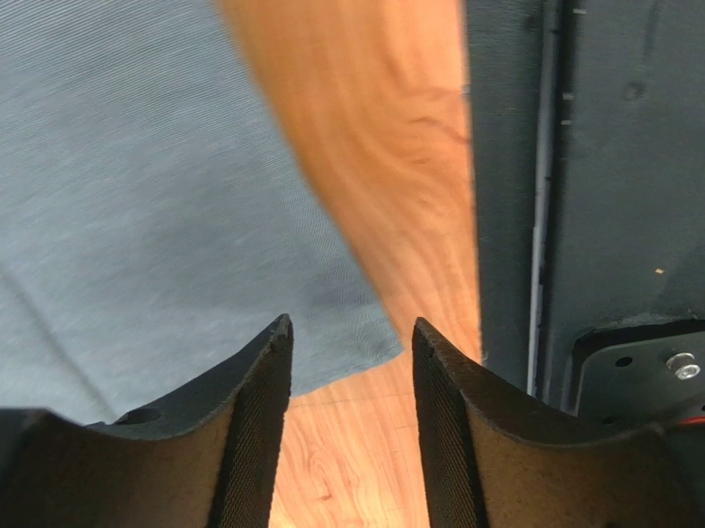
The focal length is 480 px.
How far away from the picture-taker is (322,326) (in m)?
0.175

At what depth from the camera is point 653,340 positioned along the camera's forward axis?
171mm

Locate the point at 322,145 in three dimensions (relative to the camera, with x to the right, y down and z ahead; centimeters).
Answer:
(-0.8, -3.2, 13.0)

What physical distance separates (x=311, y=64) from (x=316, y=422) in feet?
0.509

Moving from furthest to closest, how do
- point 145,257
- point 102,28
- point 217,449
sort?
point 145,257, point 102,28, point 217,449

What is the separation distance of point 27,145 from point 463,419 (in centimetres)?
12.8

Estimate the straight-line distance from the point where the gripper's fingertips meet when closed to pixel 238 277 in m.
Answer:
0.042

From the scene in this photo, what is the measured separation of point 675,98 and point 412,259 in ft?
0.273

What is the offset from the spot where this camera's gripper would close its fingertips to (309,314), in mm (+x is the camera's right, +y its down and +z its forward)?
(-15, -2, 21)

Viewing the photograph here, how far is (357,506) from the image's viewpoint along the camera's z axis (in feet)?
0.887

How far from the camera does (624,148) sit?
13.0 cm

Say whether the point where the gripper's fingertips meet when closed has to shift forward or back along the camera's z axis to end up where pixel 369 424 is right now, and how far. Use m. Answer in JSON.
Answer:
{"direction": "forward", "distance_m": 0.068}

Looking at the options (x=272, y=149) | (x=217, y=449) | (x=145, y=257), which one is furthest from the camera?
(x=145, y=257)

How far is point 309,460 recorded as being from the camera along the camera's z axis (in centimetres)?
23.6

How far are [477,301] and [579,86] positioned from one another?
7.7 cm

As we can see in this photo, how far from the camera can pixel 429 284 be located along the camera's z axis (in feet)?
0.536

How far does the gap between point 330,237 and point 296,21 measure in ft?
0.205

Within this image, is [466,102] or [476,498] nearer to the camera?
[476,498]

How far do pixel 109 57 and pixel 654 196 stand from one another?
0.153 m

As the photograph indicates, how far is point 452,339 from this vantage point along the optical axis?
0.597ft

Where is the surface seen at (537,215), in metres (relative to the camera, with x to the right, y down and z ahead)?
(0.057, -0.015, 0.148)

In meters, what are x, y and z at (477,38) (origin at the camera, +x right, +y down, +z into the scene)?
(0.030, -0.054, 0.114)

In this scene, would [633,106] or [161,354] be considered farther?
[161,354]

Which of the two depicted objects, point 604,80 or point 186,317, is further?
point 186,317

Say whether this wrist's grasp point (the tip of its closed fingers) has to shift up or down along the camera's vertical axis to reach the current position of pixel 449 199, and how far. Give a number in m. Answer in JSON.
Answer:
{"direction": "up", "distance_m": 0.040}

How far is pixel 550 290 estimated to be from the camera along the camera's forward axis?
165 mm

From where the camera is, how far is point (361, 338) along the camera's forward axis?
0.588 feet
